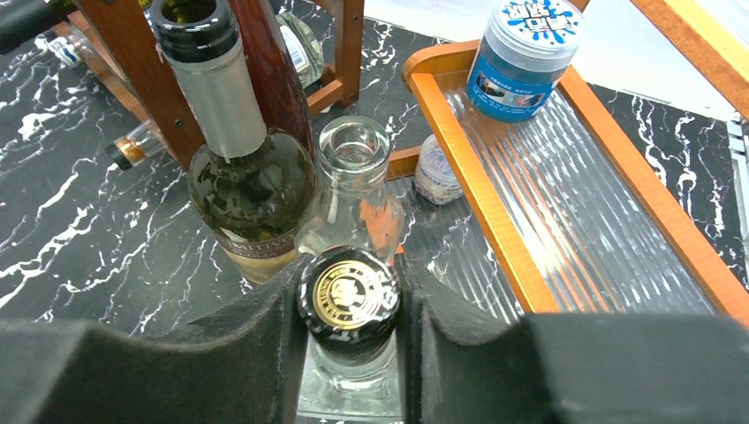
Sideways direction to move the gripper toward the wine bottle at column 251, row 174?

left

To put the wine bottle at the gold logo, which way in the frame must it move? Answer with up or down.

down

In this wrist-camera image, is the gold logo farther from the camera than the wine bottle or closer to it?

closer

